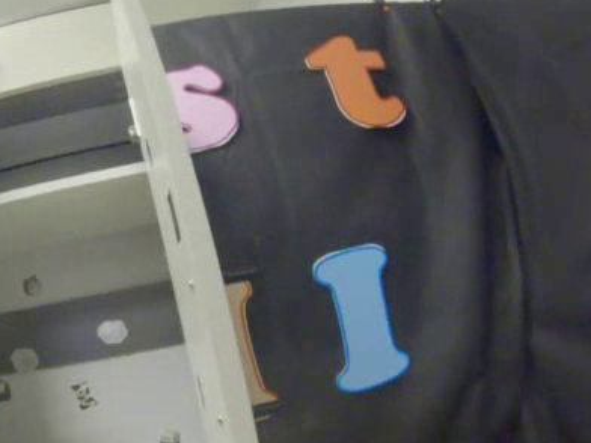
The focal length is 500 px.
Q1. please estimate depth for the surface at (33, 244)
[m] Tell me briefly.
A1. Relative to the camera, the surface at (33, 244) sits at a depth of 0.749 m.

Q2. How far is the surface at (172, 148) to the surface at (125, 125) (m)? Tell me briefly.
A2. Taking depth into account, the surface at (172, 148) and the surface at (125, 125) are 0.552 m apart.

Q3. Can you tell how far the surface at (70, 241) is from the camera (m)? Tell me briefly.
A3. In this image, the depth of the surface at (70, 241) is roughly 0.796 m.

Q4. Camera distance of the surface at (27, 247) (m)? Tell me briefly.
A4. The distance from the camera to the surface at (27, 247) is 0.748 m.

Q5. i need the depth for the surface at (165, 163)
[m] Tell me briefly.
A5. Looking through the camera, the surface at (165, 163) is about 0.321 m away.

